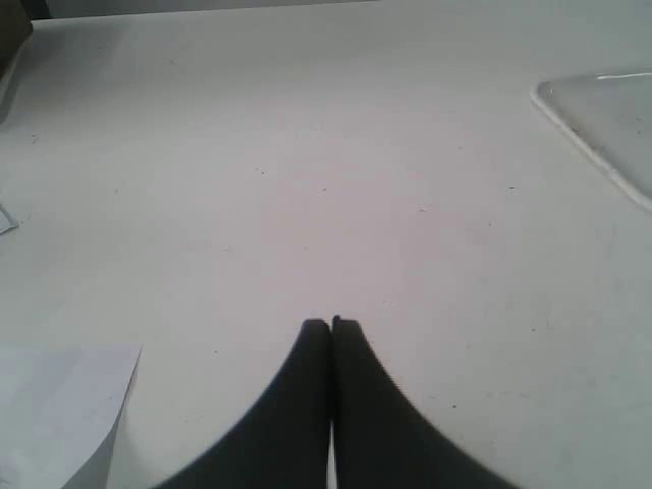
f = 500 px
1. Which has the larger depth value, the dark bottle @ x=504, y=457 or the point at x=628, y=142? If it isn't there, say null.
null
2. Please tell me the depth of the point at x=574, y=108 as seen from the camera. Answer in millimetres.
around 446 mm
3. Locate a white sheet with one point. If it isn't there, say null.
x=61, y=409
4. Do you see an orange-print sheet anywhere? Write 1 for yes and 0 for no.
0
